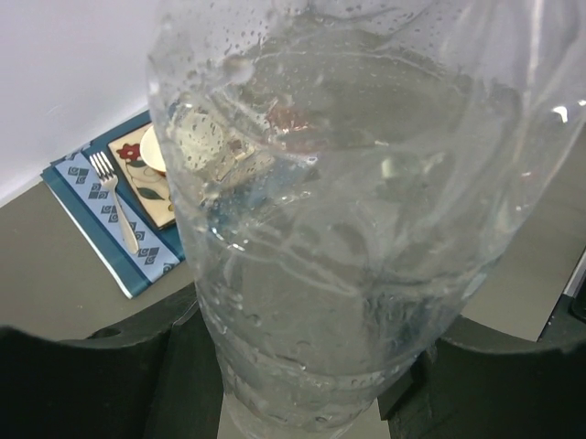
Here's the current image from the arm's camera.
please estimate depth for the surface at [77, 22]
(Unit: mm) Roughly is fine. Answer: 527mm.
Which of these is closer to the viewer: the surface at [146, 174] or the surface at [201, 405]? Answer: The surface at [201, 405].
Camera distance of the surface at [5, 251] in mm? Roughly is fine. Answer: 512mm.
I'd like the distance from the camera to the surface at [91, 83]. (Unit: mm) Roughly is fine. Answer: 590mm.
How distant is the surface at [75, 88] from the surface at [91, 83] in mm? Roughly is fine. Answer: 26mm.
From where this photo was taken, how far away is the surface at [75, 88] in mm? Roughly is fine. Answer: 574mm.
The surface at [30, 206] to the surface at [146, 174], how far in mm? Roughly is fine. Answer: 188mm.
